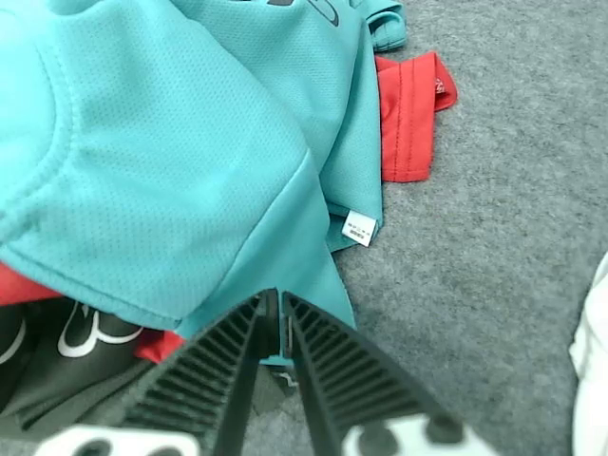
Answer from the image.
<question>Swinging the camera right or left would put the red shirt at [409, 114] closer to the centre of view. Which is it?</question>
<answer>right</answer>
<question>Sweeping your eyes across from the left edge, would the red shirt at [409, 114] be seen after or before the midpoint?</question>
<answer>after</answer>
